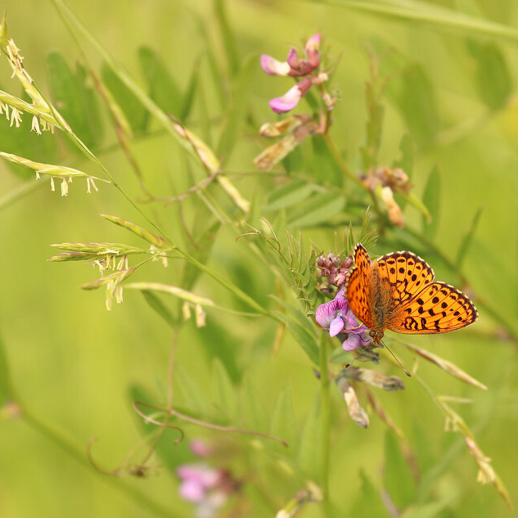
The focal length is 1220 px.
When the spot at (435, 465) and the orange butterfly at (404, 296) are compared by camera distance, the farther is the spot at (435, 465).
The estimated distance from the pink vetch flower at (296, 70) to the orange butterfly at (404, 296) is two inches.
The distance from the camera to the pink vetch flower at (296, 70) is ten inches.
Comparing the spot at (299, 200) with the spot at (359, 307), the nearer to the camera is the spot at (359, 307).
